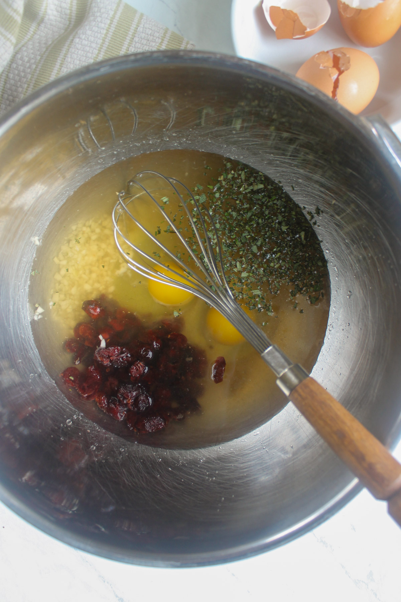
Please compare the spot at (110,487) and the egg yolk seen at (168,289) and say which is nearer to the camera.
the spot at (110,487)

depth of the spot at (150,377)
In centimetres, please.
36.3 centimetres

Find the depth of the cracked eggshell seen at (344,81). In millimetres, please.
334 millimetres

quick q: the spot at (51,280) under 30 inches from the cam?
yes

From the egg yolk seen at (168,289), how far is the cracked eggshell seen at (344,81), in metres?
0.194 metres

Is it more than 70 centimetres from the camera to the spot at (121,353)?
no

